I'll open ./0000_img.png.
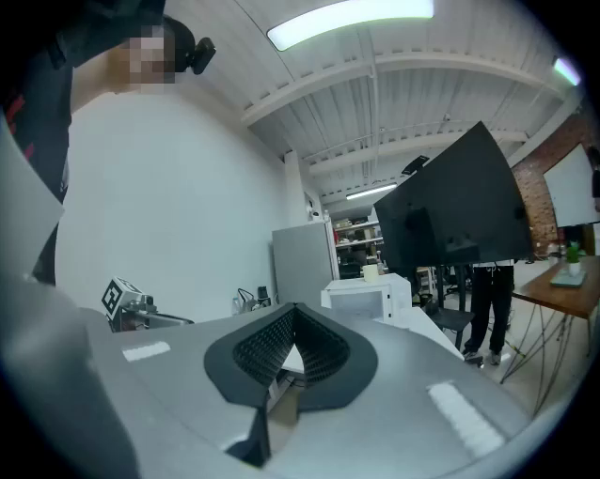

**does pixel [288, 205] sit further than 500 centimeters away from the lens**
no

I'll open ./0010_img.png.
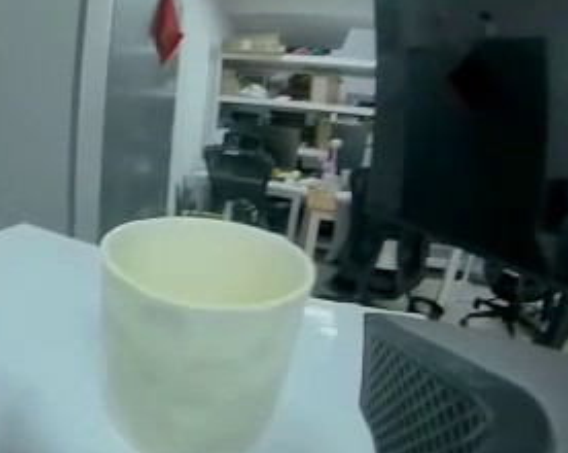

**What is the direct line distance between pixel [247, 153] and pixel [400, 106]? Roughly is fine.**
Pixel [247, 153] and pixel [400, 106] sit about 142 centimeters from each other.

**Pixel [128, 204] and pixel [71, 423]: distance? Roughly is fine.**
Pixel [71, 423] lies at a distance from pixel [128, 204] of about 47 centimeters.

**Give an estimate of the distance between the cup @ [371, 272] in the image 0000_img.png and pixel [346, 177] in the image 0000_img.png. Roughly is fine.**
A string stretched from the cup @ [371, 272] in the image 0000_img.png to pixel [346, 177] in the image 0000_img.png would measure 311 centimeters.

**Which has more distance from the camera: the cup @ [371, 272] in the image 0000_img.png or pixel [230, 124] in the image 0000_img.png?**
Between pixel [230, 124] in the image 0000_img.png and the cup @ [371, 272] in the image 0000_img.png, the more distant from the lens is pixel [230, 124] in the image 0000_img.png.

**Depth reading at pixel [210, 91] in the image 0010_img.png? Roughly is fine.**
Relative to the camera, pixel [210, 91] in the image 0010_img.png sits at a depth of 281 centimeters.

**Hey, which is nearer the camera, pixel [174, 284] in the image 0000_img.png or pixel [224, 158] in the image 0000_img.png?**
Comparing pixel [174, 284] in the image 0000_img.png with pixel [224, 158] in the image 0000_img.png, the nearer to the camera is pixel [174, 284] in the image 0000_img.png.

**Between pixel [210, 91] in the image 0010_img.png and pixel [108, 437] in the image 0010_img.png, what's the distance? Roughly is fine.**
Pixel [210, 91] in the image 0010_img.png and pixel [108, 437] in the image 0010_img.png sit about 311 centimeters from each other.

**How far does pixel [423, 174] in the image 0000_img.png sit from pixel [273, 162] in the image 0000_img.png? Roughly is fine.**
Measured in 3D, the distance from pixel [273, 162] in the image 0000_img.png to pixel [423, 174] in the image 0000_img.png is 180 centimeters.

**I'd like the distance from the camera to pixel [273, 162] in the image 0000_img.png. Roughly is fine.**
The distance between the lens and pixel [273, 162] in the image 0000_img.png is 186 centimeters.

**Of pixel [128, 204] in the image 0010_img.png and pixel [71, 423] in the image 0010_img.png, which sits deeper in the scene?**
Measured from the camera, the farther of pixel [128, 204] in the image 0010_img.png and pixel [71, 423] in the image 0010_img.png is pixel [128, 204] in the image 0010_img.png.

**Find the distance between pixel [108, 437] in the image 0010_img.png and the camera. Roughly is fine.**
Pixel [108, 437] in the image 0010_img.png lies at roughly 11 centimeters from the camera.

